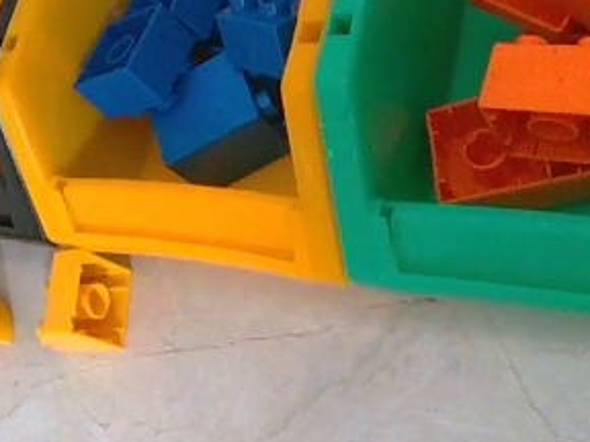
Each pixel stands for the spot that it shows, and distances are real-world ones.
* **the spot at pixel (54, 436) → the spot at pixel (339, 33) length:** 0.193 m
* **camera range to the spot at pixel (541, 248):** 0.200 m
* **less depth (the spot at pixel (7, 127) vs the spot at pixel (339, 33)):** the spot at pixel (339, 33)
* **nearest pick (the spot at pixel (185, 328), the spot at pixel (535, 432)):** the spot at pixel (535, 432)
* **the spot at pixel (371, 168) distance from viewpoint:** 0.218 m
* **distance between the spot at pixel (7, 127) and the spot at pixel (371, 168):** 0.131 m
